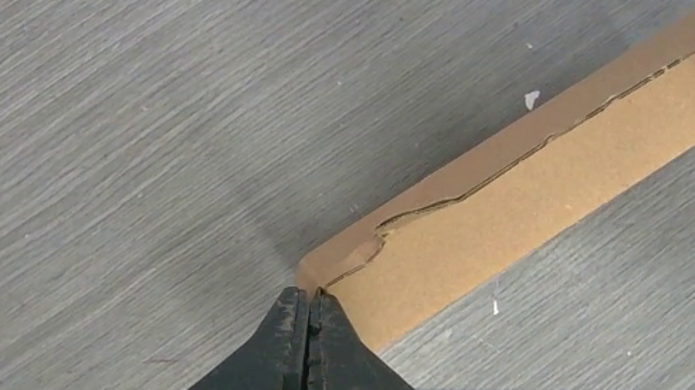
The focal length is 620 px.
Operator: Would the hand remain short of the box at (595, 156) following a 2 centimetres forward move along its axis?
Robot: yes
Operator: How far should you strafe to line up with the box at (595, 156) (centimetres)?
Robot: 8.0 centimetres right
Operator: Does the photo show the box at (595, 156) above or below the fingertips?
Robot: above
